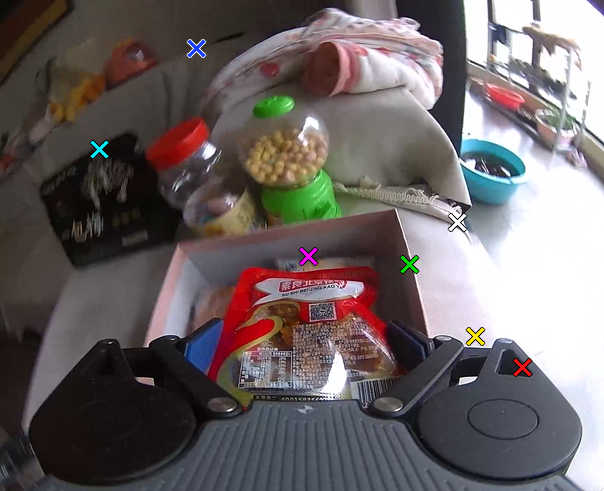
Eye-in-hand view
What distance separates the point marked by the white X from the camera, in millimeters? 274 millimetres.
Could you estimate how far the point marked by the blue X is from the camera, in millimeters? 740 millimetres.
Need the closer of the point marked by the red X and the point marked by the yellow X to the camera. The point marked by the red X.
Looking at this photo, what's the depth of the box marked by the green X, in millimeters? 171 millimetres.
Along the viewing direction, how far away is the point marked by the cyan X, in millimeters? 275 millimetres.
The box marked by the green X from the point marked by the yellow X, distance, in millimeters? 99 millimetres.
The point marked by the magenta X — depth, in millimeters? 238 millimetres.
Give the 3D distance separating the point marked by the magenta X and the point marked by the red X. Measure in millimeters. 190 millimetres.
